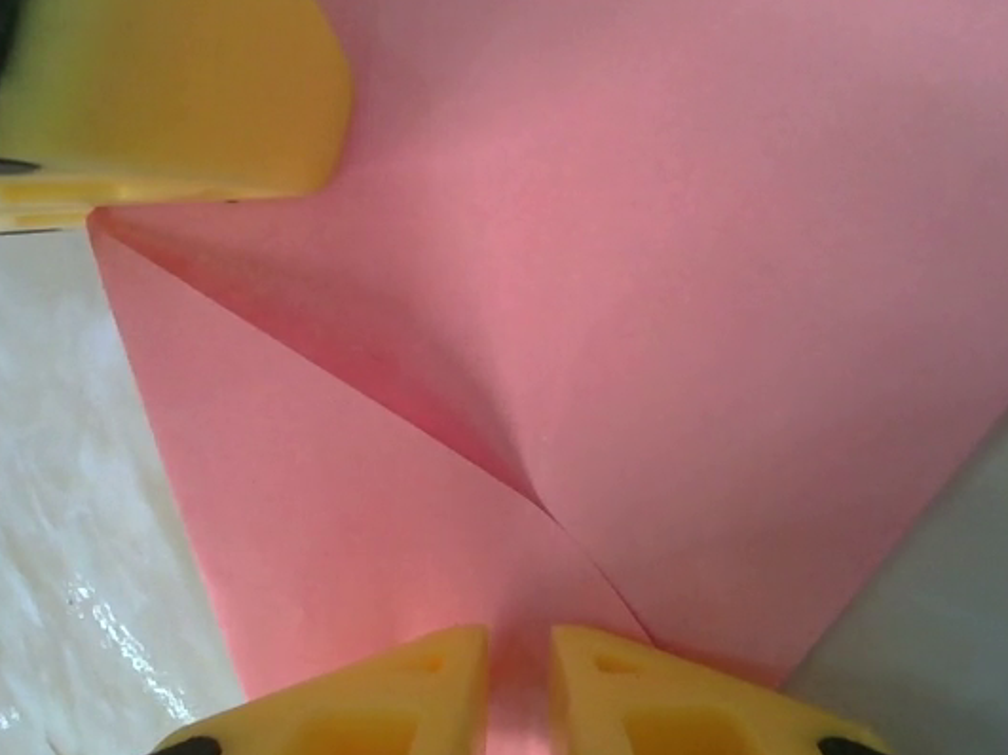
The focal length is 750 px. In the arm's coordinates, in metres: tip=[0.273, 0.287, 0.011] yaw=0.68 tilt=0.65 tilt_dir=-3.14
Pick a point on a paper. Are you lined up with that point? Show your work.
Paper: at (765, 258)
Where the gripper would land, going straight down: (526, 658)
Gap right in the picture ≈ 0.028 m
Gap up in the picture ≈ 0.048 m
Picture right, in the arm's axes = (cos(yaw), sin(yaw)) = (cos(0.68), sin(0.68)) = (0.778, 0.629)
Picture up, in the arm's axes = (-sin(yaw), cos(yaw)) = (-0.629, 0.778)
Move = gap right · picture right + gap up · picture up = 0.028 · (0.778, 0.629) + 0.048 · (-0.629, 0.778) = (-0.008, 0.055) m
Goal = tip + move = (0.273, 0.287) + (-0.008, 0.055) = (0.265, 0.342) m
Length of the move = √((-0.008)² + 0.055²) = 0.056 m
Lined up (within 0.02 m)? 0.056 ≥ 0.02, so no
